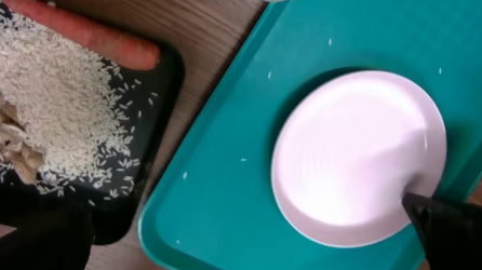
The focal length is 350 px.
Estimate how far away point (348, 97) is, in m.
0.347
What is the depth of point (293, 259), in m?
0.381
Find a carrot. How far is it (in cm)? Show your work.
Position in the image: (133, 52)
Endpoints: (9, 8), (157, 61)
Apparent size = sqrt((157 - 9)^2 + (61 - 8)^2) = 157 px
Physical size: about 12.3 cm
Depth = focal length * physical size / apparent size = 350 * 12.3 / 157 = 27.4 cm
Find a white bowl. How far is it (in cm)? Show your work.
Position in the image: (361, 148)
Endpoints: (298, 230), (417, 85)
Apparent size = sqrt((417 - 298)^2 + (230 - 85)^2) = 188 px
Physical size: about 18.8 cm
Depth = focal length * physical size / apparent size = 350 * 18.8 / 188 = 35.0 cm
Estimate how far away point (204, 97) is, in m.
0.329
